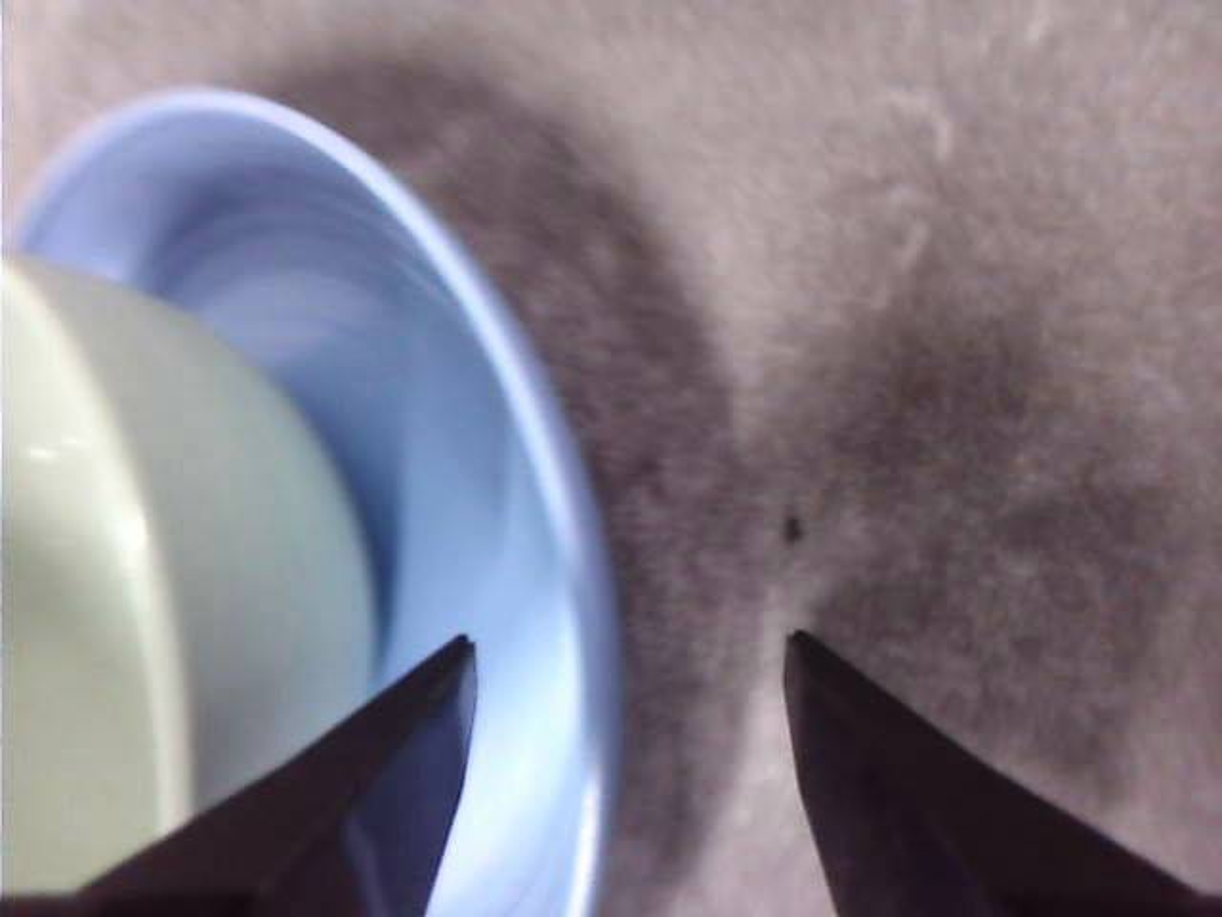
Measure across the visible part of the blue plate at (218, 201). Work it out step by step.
Actual span ≈ 14.9 cm
Opposite edges: (152, 98), (606, 833)
Apparent span = √((606 − 152)² + (833 − 98)²) = 864 px
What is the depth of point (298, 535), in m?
0.12
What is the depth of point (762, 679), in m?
0.13
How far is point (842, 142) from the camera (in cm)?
11.6
